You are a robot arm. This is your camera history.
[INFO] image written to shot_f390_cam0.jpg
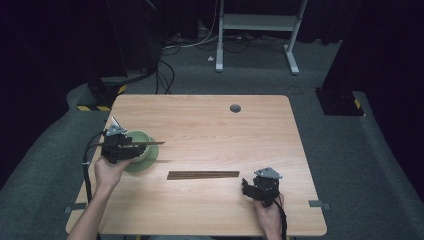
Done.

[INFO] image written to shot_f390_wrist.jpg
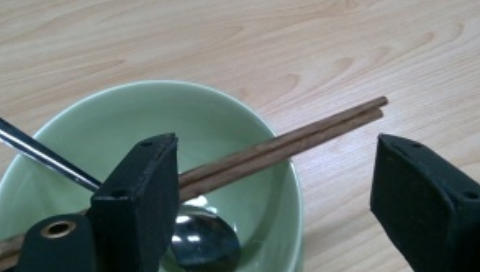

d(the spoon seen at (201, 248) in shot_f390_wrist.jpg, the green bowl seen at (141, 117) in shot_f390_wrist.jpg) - 0.070 m
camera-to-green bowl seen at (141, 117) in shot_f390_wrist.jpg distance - 0.177 m
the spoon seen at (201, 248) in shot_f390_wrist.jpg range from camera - 0.166 m
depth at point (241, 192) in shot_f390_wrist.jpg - 0.188 m
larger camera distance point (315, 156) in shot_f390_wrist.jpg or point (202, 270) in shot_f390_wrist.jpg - point (315, 156) in shot_f390_wrist.jpg
